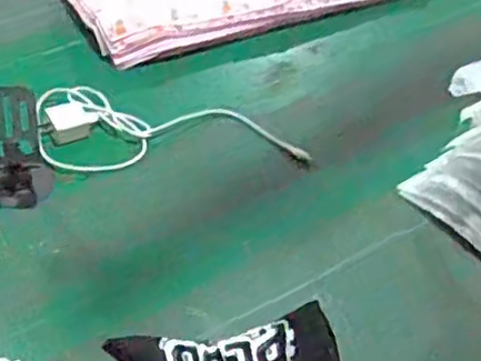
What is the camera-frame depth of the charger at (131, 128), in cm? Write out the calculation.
Opposite edges: (40, 153), (311, 155)
Physical size across the line of sight ≈ 31.4 cm
Size in pixels = √((311 - 40)² + (155 - 153)²) = 271 px
Focal length ≈ 720 px
Depth = focal length × physical size / size in pixels = 720 × 31.4 / 271 = 83.4 cm
